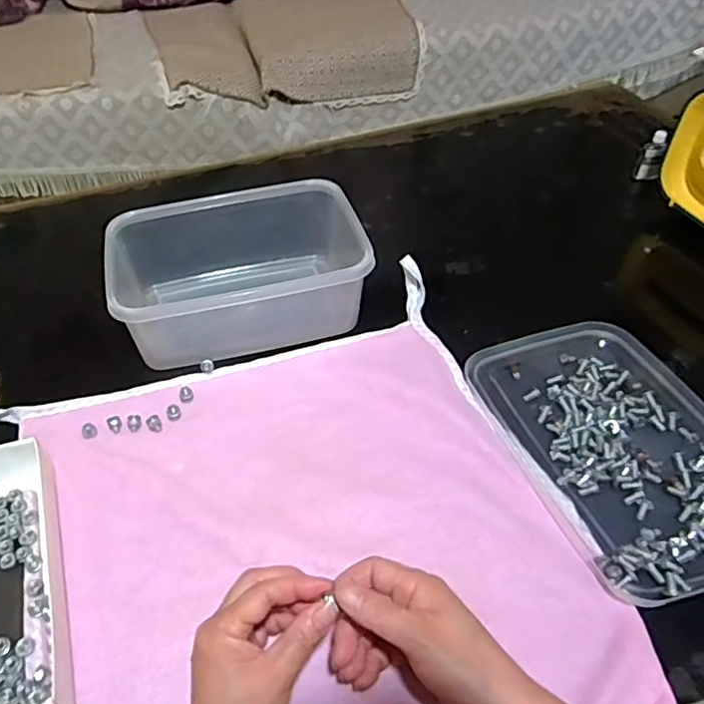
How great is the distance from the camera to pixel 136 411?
20.49 inches

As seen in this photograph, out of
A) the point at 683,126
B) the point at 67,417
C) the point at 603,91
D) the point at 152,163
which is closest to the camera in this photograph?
the point at 67,417

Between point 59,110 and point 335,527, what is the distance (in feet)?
3.38

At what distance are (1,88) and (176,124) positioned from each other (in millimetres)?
336

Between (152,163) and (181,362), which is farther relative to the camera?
(152,163)

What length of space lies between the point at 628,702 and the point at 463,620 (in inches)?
4.91

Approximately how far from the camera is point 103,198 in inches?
30.25

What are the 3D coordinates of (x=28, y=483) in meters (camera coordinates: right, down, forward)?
(-0.265, 0.107, 0.465)

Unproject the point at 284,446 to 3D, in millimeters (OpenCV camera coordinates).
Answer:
(-58, 79, 500)

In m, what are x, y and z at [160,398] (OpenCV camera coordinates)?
(-0.175, 0.042, 0.530)

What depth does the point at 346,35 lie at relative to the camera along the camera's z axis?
1263 mm

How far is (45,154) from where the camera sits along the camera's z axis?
1.13 meters

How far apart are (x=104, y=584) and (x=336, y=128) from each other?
1.15 metres

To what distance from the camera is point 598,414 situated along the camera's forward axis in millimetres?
526

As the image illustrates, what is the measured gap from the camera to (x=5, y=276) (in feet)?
2.15

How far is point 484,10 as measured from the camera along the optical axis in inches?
55.67

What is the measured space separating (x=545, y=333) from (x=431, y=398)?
0.14 m

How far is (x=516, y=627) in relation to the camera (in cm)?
41.4

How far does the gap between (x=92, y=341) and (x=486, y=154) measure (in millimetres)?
567

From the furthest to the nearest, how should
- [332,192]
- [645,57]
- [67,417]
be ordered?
[645,57], [332,192], [67,417]

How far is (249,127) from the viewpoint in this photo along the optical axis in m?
1.23

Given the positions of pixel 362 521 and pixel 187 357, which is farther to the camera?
pixel 187 357

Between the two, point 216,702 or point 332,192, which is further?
point 332,192
